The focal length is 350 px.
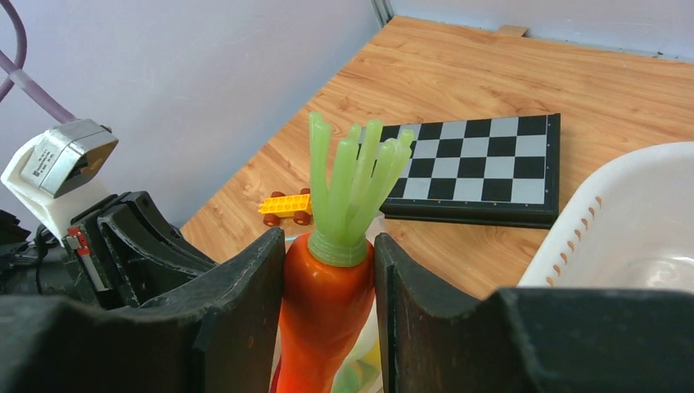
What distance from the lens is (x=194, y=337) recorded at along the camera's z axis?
56 millimetres

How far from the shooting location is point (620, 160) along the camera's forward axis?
0.29 m

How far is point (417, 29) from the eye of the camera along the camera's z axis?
77.9 cm

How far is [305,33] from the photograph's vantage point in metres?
0.78

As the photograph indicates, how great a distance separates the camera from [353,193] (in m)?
0.12

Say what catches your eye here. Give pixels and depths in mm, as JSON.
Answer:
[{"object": "carrot", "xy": [323, 311], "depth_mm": 129}]

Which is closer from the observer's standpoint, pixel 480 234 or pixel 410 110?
pixel 480 234

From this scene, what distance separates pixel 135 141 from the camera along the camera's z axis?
0.67 metres

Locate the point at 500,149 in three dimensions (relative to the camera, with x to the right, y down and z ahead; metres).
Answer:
(0.215, -0.062, 0.479)

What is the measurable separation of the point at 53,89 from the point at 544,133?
2.451ft

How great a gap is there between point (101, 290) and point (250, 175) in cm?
52.5

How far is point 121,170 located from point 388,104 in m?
0.53

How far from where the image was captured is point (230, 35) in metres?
0.69

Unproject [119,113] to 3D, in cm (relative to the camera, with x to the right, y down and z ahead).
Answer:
(-40.6, -14.7, 63.2)

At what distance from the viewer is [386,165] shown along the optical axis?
4.60 inches

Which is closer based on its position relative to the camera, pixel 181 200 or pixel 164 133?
pixel 164 133

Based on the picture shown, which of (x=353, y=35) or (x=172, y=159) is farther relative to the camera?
(x=353, y=35)

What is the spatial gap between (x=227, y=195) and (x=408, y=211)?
1.372 ft
